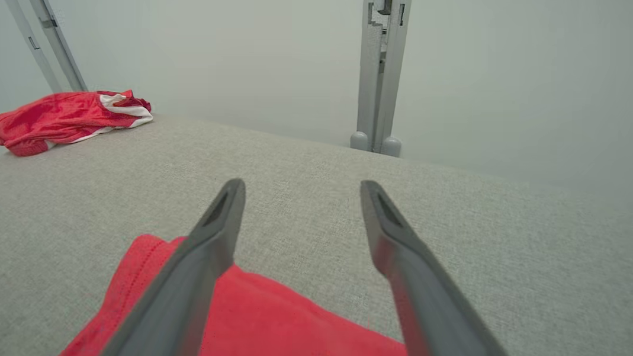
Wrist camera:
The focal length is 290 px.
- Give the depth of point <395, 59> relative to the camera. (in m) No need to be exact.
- 0.56m
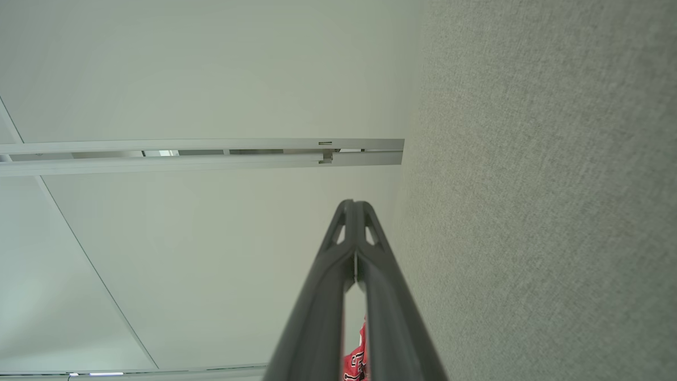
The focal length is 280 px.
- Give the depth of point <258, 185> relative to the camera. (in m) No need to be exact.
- 0.78m
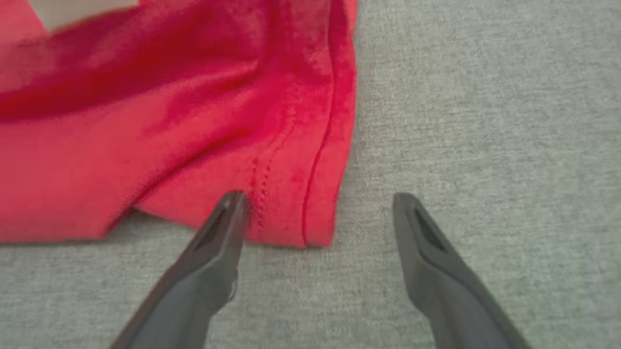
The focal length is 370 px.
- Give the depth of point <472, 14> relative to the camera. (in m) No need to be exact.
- 0.15m
